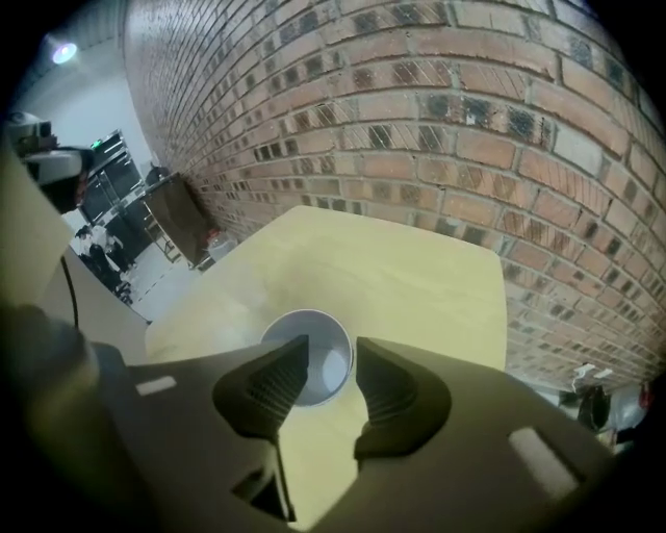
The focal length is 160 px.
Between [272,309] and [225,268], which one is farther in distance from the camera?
[225,268]

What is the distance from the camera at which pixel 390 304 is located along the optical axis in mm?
229

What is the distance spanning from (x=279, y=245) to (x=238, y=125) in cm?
50.5

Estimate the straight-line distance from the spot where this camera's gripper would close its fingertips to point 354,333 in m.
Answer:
0.118

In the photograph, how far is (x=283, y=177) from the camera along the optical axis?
0.496 metres

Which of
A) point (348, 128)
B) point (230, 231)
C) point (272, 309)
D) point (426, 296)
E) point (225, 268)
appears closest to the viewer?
point (426, 296)

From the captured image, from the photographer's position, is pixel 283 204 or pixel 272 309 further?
pixel 283 204

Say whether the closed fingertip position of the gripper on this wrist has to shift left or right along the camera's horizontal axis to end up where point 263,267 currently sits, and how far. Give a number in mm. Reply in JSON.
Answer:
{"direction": "left", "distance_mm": 146}

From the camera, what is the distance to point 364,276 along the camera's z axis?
0.905 ft

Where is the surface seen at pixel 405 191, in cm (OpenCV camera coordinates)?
(16.1, -15.2, 31.5)

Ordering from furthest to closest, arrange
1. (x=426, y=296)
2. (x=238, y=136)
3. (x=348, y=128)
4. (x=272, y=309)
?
1. (x=238, y=136)
2. (x=348, y=128)
3. (x=272, y=309)
4. (x=426, y=296)

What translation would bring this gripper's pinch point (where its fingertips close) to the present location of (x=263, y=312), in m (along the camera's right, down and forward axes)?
(-0.111, 0.038, 0.143)

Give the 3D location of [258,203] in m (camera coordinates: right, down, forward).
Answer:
(-0.361, -0.274, 0.703)

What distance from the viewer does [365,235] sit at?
35.9 centimetres

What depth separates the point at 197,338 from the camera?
22.1 centimetres

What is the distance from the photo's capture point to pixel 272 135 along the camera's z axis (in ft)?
1.296

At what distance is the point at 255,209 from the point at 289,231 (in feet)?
1.582

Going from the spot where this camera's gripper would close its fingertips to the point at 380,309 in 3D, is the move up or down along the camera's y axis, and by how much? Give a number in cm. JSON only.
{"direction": "down", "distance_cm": 2.3}

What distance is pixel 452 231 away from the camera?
12.04 inches

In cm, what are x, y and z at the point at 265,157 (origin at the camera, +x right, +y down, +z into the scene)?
(-23.4, -35.7, 47.2)

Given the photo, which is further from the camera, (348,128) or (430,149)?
(348,128)

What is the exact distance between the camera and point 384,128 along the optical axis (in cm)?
24.9

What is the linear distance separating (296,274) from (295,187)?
1.118ft

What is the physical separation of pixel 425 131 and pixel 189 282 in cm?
232.8

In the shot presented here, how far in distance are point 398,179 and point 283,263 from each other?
310mm

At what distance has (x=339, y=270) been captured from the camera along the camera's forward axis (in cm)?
29.6

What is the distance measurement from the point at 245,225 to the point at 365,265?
1.003 metres
